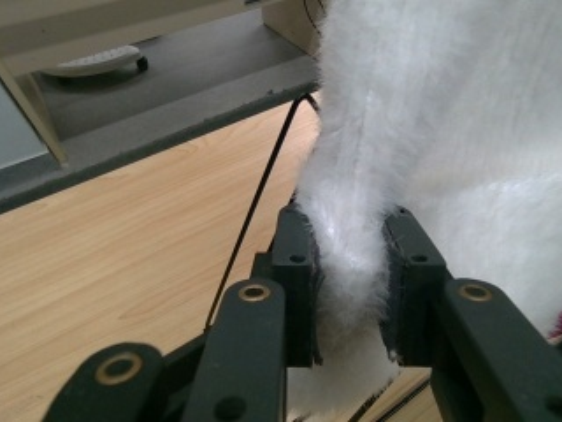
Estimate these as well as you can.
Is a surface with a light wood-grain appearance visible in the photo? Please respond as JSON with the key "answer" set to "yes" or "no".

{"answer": "yes"}

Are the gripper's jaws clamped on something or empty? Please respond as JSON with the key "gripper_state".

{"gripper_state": "clamped on something"}

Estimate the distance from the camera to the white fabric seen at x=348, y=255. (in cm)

8.7cm

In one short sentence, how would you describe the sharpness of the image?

The image is somewhat soft, with limited fine detail.

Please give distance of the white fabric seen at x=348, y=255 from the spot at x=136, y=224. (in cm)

33.4cm

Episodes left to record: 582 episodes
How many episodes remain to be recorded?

582 episodes

